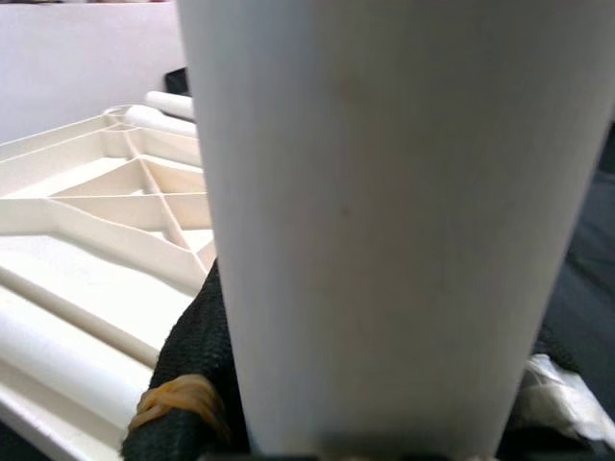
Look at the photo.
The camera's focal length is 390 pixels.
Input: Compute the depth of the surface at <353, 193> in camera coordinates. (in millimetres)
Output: Its depth is about 43 millimetres.
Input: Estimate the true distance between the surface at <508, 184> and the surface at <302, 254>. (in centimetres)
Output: That's roughly 2.5 centimetres.
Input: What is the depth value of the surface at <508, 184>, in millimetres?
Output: The depth is 43 millimetres.
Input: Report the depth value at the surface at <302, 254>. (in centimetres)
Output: That's 4.9 centimetres.
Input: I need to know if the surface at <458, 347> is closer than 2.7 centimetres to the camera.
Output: Nope
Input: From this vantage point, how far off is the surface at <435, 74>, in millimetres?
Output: It's about 38 millimetres away.
